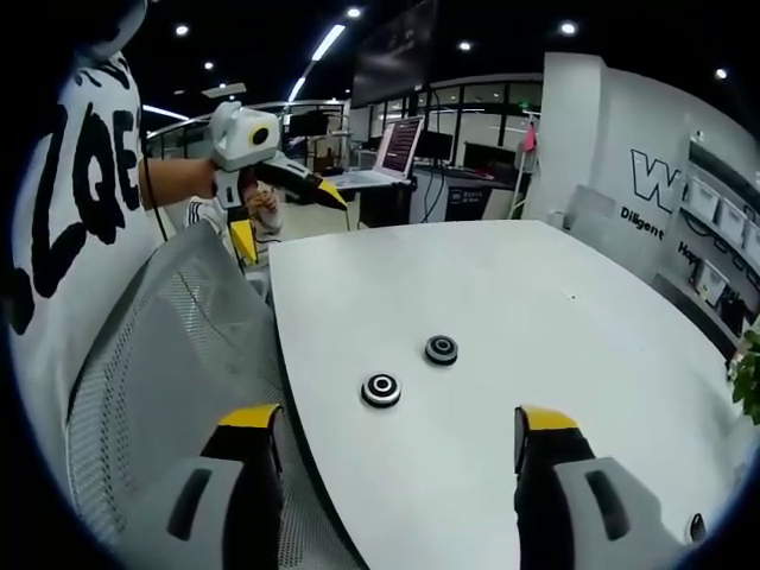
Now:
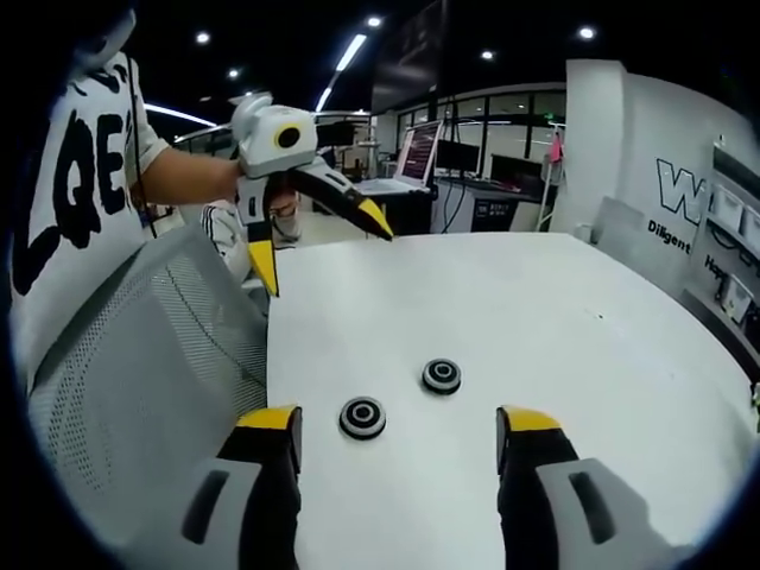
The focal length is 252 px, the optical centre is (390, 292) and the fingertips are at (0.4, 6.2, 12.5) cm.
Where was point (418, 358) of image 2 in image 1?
[418, 336]
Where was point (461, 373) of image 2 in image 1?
[457, 347]
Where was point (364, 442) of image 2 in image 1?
[384, 410]
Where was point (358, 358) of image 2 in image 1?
[365, 338]
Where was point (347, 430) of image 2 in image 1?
[369, 400]
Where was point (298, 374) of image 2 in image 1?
[312, 356]
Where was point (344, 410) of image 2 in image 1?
[366, 382]
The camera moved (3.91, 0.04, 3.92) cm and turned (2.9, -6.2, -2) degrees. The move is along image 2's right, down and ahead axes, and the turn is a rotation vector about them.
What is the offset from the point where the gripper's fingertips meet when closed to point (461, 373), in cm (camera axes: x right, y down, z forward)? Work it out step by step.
In image 1: (457, 347)
Lens distortion: too large to triangulate
Estimated depth ≈ 28.3 cm
Right of the camera ≈ 8.4 cm
Down from the camera ≈ 9.7 cm
From the fingertips = (right, down, depth) - fingertips = (8.4, 9.7, 28.3) - (0.4, 6.2, 12.5) = (8.0, 3.5, 15.8) cm
Between the fingers? no
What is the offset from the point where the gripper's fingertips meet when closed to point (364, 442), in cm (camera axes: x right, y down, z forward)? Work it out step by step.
In image 1: (384, 410)
Lens distortion: large, but it mostly cancels out here
With the camera's turn undone = (384, 410) rotated by (-2.9, 6.2, 2) degrees = (407, 426)
Parallax in x = 407 - 364 = 43 px
Pixels from centre = 407 - 390 = 17 px
Depth = (focal length × move right - pixels from centre × move ahead) / parallax = (252 × 3.91 - 17 × 3.92) / 43 = (985.32 - 66.64) / 43 = 918.68 / 43 = 21.4 cm
Right of the camera ≈ -2.6 cm
Down from the camera ≈ 14.7 cm
From the fingertips = (right, down, depth) - fingertips = (-2.6, 14.7, 21.4) - (0.4, 6.2, 12.5) = (-3.0, 8.5, 8.9) cm
Between the fingers? no
